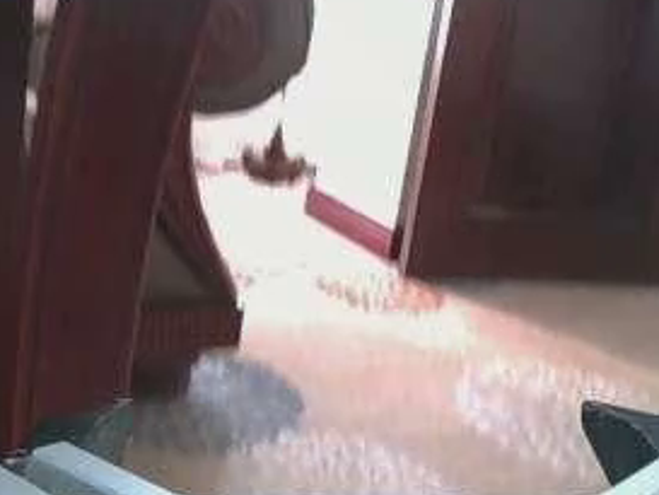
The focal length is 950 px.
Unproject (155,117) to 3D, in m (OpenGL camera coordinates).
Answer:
(-0.090, 0.068, -0.489)

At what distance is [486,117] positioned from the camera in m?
2.13

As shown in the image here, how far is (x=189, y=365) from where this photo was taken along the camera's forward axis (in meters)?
1.49

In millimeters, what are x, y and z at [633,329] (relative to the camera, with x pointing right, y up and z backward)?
(668, -179, -2087)

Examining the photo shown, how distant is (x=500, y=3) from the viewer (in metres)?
2.05

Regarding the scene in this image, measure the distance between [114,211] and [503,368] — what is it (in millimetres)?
1365

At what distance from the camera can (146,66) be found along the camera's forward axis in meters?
0.47

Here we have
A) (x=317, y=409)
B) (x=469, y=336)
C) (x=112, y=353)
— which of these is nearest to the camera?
(x=112, y=353)

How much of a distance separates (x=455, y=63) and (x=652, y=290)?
82.0cm

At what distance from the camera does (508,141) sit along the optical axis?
7.132ft

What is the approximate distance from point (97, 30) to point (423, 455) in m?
1.07

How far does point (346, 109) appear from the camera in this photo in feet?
8.09

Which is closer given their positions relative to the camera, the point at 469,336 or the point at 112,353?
the point at 112,353

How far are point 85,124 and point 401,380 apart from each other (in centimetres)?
123.9

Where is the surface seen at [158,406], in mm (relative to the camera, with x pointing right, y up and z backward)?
(-255, -236, -1413)

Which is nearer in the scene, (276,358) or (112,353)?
(112,353)

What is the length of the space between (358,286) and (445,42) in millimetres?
568

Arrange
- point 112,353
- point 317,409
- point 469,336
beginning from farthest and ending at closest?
point 469,336 > point 317,409 > point 112,353

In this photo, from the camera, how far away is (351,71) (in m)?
2.44

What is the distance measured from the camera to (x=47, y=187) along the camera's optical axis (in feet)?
1.60

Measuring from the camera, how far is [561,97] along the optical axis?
2.18 m

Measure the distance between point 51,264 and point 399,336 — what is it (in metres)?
1.38
